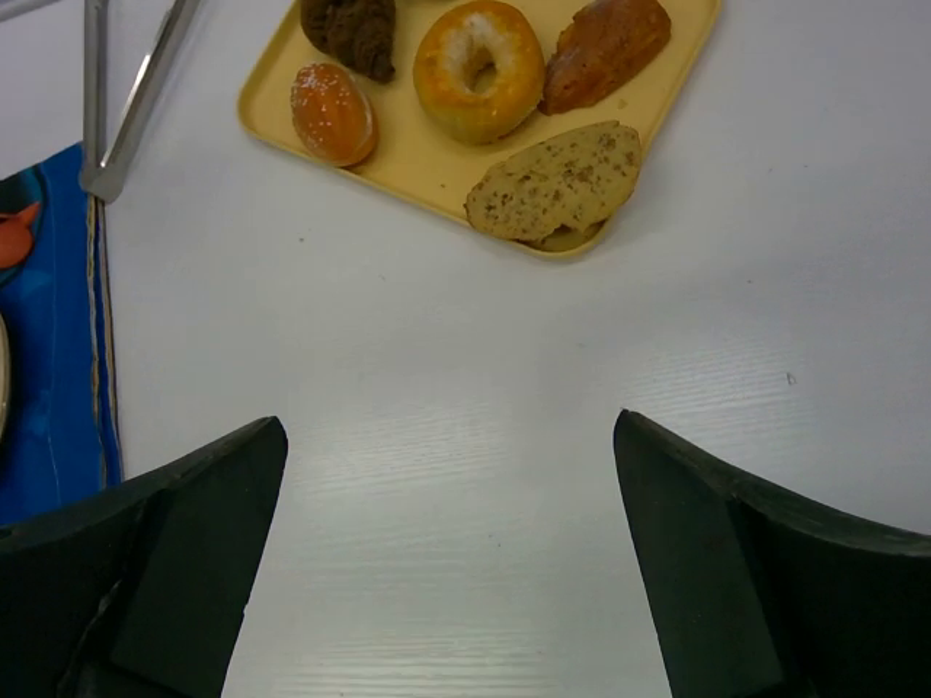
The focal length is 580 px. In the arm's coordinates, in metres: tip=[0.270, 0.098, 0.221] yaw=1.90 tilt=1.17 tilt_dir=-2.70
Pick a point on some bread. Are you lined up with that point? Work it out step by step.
Bread: at (570, 181)
Going straight down, the gripper lands at: (552, 478)
Error right in the picture ~ 0.025 m
Error up in the picture ~ 0.164 m
Picture right, in the arm's axes = (cos(yaw), sin(yaw)) = (cos(1.90), sin(1.90)) = (-0.323, 0.946)
Picture up, in the arm's axes = (-sin(yaw), cos(yaw)) = (-0.946, -0.323)
Move = error right * picture right + error up * picture up = 0.025 * (-0.323, 0.946) + 0.164 * (-0.946, -0.323) = (-0.163, -0.029) m
Goal = tip + move = (0.270, 0.098) + (-0.163, -0.029) = (0.107, 0.069) m
Length of the move = sqrt((-0.163)**2 + (-0.029)**2) = 0.166 m
Lined up (within 0.02 m)? 0.166 >= 0.02, so no
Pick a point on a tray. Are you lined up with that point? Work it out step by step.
Tray: at (415, 151)
Going straight down, the gripper lands at: (552, 478)
Error right in the picture ~ -0.082 m
Error up in the picture ~ 0.225 m
Picture right, in the arm's axes = (cos(yaw), sin(yaw)) = (cos(1.90), sin(1.90)) = (-0.323, 0.946)
Picture up, in the arm's axes = (-sin(yaw), cos(yaw)) = (-0.946, -0.323)
Move = error right * picture right + error up * picture up = -0.082 * (-0.323, 0.946) + 0.225 * (-0.946, -0.323) = (-0.186, -0.150) m
Goal = tip + move = (0.270, 0.098) + (-0.186, -0.150) = (0.084, -0.052) m
Length of the move = sqrt((-0.186)**2 + (-0.150)**2) = 0.239 m
Lined up (within 0.02 m)? 0.239 >= 0.02, so no
